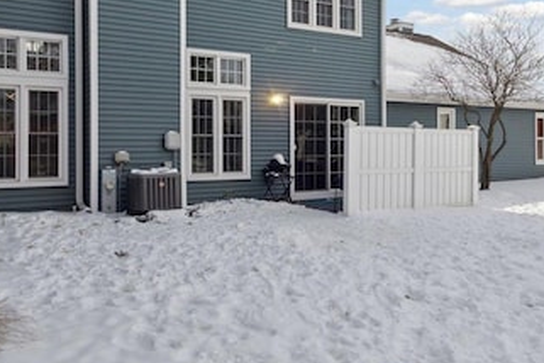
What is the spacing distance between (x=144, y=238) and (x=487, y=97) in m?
11.5

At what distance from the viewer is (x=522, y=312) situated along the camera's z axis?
171 inches

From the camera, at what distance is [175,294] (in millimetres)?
4641

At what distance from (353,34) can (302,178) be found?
350 cm

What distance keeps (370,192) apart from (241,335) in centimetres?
576

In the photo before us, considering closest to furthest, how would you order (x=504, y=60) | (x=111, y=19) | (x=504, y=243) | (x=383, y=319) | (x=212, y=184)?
(x=383, y=319), (x=504, y=243), (x=111, y=19), (x=212, y=184), (x=504, y=60)

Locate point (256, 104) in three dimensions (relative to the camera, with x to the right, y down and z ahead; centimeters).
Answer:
(-30, -157, 1055)

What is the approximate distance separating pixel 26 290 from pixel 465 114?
1324cm

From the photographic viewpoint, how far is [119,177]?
8798 millimetres

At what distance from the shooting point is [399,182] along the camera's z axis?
948 cm

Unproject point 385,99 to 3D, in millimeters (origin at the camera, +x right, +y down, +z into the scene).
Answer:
(2737, -1994, 12504)

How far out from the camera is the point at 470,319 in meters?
4.19

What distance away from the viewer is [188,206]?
378 inches

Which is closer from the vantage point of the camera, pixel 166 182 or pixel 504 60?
pixel 166 182

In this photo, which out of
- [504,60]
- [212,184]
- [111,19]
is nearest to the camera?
[111,19]

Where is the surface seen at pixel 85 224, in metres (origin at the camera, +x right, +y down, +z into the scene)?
(-2.65, 0.60, 7.59)

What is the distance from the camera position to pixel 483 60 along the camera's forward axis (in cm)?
1448

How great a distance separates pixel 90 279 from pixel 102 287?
294mm

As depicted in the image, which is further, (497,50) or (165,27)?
(497,50)

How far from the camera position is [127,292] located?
468 centimetres

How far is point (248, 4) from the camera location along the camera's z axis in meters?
10.3

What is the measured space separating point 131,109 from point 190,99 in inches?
53.2

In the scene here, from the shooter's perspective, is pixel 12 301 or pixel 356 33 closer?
pixel 12 301
